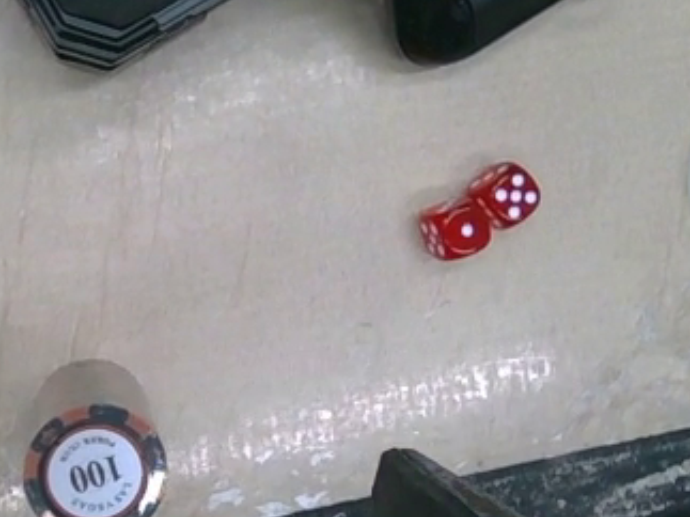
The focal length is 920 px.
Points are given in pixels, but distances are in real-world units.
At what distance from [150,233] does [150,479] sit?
0.303ft

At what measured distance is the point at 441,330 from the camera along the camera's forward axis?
34.6 cm

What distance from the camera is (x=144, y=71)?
0.302 meters

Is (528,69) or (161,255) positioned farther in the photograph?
(528,69)

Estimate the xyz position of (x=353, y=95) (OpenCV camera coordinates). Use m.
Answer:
(0.001, -0.056, 0.327)

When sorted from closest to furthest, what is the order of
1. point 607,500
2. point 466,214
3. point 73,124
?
point 73,124 → point 466,214 → point 607,500

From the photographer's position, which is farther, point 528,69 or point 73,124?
point 528,69

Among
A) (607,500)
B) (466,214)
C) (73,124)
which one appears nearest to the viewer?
(73,124)

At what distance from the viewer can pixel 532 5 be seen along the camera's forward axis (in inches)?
12.78

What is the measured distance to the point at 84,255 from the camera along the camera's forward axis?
0.301m

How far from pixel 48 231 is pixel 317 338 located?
102 mm

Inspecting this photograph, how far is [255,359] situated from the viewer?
0.324 meters

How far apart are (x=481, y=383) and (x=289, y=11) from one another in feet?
0.494

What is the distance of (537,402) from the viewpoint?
14.22 inches

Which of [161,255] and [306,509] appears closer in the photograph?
[161,255]

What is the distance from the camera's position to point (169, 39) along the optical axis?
0.302m

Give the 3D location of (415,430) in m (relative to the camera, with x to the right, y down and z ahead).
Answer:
(0.024, 0.063, 0.347)

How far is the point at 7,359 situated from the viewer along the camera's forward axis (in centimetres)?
29.6

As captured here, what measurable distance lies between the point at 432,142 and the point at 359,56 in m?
0.040

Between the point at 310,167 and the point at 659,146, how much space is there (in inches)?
5.20

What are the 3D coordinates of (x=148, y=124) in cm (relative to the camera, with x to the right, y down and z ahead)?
(-6.6, -4.5, 30.4)

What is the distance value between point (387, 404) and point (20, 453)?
133 mm

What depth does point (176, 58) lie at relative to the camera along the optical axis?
0.306 meters
